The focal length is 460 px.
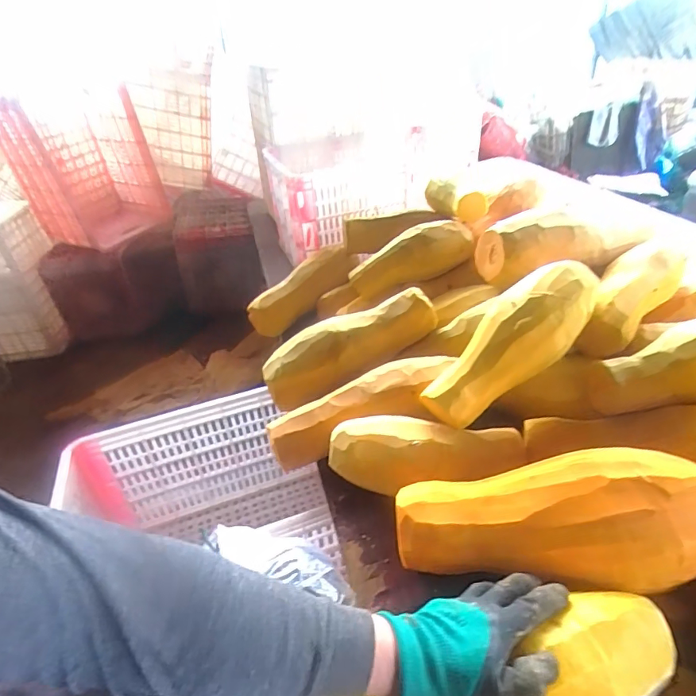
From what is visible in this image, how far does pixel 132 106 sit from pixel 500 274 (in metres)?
1.588

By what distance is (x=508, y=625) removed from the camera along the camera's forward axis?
380mm

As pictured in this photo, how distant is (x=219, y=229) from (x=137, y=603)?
1589 mm

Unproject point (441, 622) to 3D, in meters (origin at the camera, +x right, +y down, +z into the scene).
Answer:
(0.080, 0.234, 0.391)

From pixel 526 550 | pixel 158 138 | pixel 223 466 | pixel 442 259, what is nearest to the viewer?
pixel 526 550

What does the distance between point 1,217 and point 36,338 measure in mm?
460

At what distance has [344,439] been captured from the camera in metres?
0.627

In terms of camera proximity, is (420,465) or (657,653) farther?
(420,465)

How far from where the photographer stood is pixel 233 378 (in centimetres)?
148.3

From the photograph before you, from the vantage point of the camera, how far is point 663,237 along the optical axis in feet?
3.422

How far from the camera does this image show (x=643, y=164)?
203.5 centimetres

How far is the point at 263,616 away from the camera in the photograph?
0.329 m

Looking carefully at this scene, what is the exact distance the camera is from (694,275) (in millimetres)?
1023

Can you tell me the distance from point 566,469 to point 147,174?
1857mm

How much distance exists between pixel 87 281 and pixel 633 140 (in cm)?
228.2

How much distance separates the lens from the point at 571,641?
0.386 meters

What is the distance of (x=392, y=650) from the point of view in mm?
358

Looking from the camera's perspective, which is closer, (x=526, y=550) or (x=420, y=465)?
(x=526, y=550)

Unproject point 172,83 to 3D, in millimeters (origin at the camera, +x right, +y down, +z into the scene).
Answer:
(-595, -896, 1547)

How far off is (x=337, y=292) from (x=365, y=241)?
0.150m

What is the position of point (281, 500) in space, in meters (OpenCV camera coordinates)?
(-0.159, 0.365, 1.093)

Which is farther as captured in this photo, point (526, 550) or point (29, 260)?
point (29, 260)

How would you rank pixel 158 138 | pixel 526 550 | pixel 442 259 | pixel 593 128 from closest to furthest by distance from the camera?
1. pixel 526 550
2. pixel 442 259
3. pixel 158 138
4. pixel 593 128
